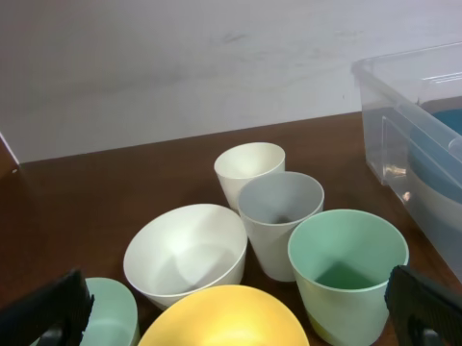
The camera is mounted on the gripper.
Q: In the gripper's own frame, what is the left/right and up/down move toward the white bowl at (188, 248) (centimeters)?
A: In the gripper's own frame, pointing the fingers straight at the white bowl at (188, 248) calls for a shift of 6.1 centimeters to the left and 16.1 centimeters down.
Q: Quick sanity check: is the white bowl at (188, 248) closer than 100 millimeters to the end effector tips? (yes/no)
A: no
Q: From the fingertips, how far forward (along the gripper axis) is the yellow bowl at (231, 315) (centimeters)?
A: Estimated 10.0 centimeters.
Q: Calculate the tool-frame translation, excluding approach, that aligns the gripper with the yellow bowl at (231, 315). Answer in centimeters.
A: Move the gripper 0.8 centimeters to the left and 13.6 centimeters down.
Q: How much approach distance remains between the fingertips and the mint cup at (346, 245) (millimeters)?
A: The mint cup at (346, 245): 132 millimeters.
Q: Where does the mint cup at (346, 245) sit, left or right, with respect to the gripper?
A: It's right for the mint cup at (346, 245).
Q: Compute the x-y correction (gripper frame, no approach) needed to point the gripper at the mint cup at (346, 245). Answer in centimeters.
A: The sideways and vertical offset from the gripper's axis to the mint cup at (346, 245) is 8.6 centimeters to the right and 9.2 centimeters down.
